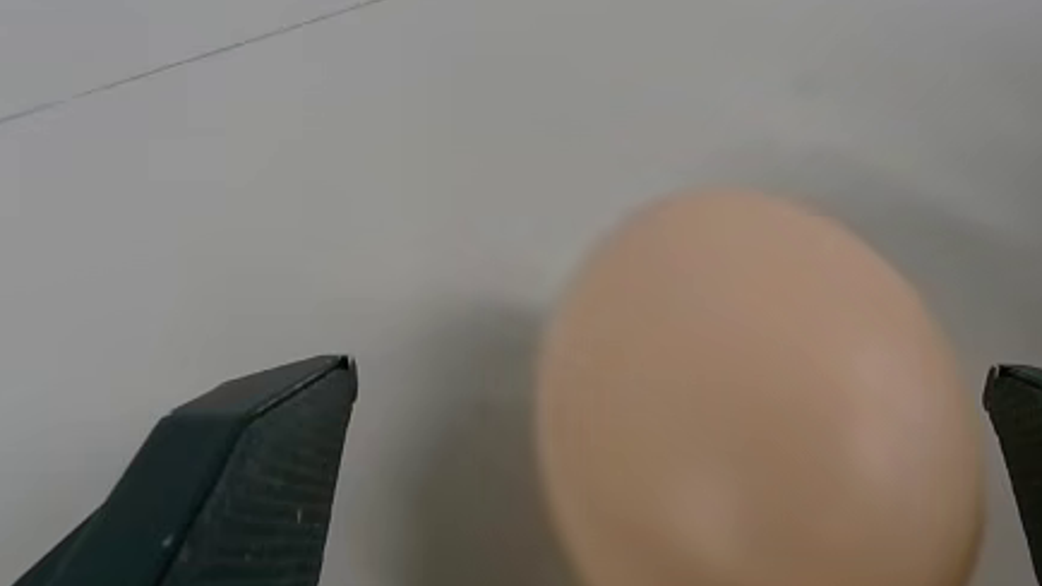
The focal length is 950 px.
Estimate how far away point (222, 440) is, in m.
0.071
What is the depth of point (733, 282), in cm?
9.0
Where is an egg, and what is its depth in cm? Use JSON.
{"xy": [762, 447], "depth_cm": 8.3}
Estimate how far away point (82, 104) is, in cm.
15.8
